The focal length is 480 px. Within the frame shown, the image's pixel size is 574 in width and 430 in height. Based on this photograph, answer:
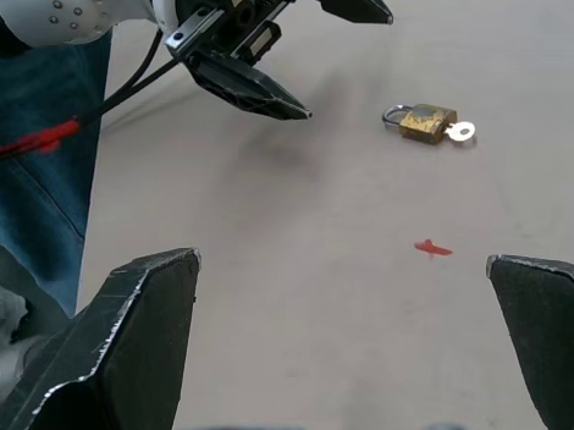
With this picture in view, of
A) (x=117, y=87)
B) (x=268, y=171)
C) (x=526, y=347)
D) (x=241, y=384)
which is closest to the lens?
(x=526, y=347)

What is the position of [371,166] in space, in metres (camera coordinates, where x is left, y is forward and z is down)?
(-0.046, 0.261, -0.026)

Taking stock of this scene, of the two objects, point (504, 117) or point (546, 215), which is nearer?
point (546, 215)

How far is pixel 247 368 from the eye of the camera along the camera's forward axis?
7.45 inches

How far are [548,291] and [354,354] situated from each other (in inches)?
4.43

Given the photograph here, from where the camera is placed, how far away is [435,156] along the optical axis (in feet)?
0.825

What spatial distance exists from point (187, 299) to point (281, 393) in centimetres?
9.5

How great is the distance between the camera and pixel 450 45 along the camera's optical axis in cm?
33.2

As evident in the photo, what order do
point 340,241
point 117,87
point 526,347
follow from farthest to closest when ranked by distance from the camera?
1. point 117,87
2. point 340,241
3. point 526,347

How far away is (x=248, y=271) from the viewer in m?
0.229

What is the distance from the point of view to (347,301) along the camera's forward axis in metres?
0.201

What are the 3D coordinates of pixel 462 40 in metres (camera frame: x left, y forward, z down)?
(-0.120, 0.332, -0.119)

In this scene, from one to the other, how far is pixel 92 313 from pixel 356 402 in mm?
123

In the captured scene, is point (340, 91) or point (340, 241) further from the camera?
point (340, 91)

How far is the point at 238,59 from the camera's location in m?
0.265

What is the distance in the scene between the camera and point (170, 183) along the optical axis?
0.986ft

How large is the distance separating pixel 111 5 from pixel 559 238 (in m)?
0.284

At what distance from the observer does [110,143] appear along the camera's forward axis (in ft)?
1.171

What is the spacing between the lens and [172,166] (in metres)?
0.314

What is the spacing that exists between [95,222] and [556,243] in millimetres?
244

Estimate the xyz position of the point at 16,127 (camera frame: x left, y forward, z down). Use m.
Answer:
(0.317, 0.588, -0.102)

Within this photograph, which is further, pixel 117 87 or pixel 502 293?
pixel 117 87

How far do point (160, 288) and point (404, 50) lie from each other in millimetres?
311
